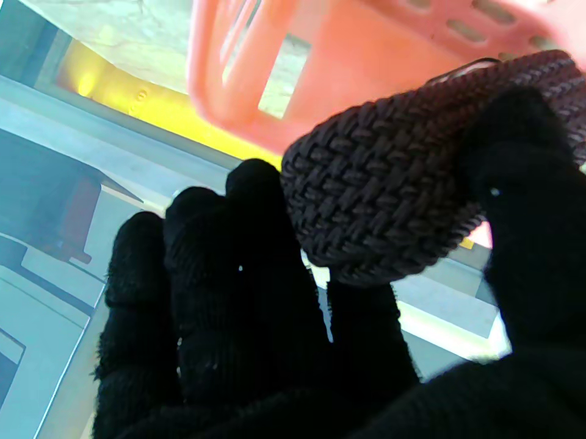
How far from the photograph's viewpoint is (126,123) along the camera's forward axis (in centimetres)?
48.1

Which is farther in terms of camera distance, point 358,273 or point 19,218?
point 19,218

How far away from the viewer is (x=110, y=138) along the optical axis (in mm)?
482

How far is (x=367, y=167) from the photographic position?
0.083 m

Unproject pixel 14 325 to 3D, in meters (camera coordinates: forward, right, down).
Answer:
(0.483, -0.407, 0.155)

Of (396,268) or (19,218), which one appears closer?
(396,268)

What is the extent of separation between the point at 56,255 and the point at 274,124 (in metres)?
0.484

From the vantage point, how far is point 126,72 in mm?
481

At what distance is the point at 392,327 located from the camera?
0.374ft

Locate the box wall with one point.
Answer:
(366, 55)

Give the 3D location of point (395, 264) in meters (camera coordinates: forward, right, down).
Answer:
(0.086, 0.026, 0.012)

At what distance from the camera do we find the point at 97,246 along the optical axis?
47.5 centimetres

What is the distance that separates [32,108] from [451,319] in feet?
2.086

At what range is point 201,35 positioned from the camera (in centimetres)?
9.0

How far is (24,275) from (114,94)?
29.8 cm

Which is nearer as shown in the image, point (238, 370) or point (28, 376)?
point (238, 370)

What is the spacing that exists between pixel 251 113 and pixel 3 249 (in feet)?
1.784

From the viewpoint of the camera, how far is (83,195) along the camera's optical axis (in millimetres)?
483
